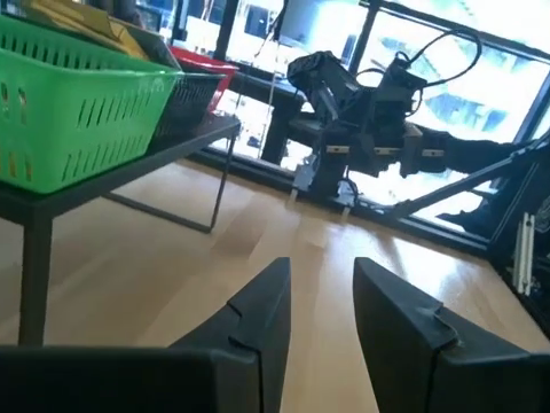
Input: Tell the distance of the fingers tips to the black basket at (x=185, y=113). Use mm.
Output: 227
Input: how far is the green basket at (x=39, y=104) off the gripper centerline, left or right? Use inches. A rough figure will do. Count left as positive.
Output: 4
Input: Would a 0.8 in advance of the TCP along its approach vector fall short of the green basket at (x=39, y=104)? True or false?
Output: True.
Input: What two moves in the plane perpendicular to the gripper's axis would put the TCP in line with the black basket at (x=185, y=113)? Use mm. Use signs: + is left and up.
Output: [91, 27]
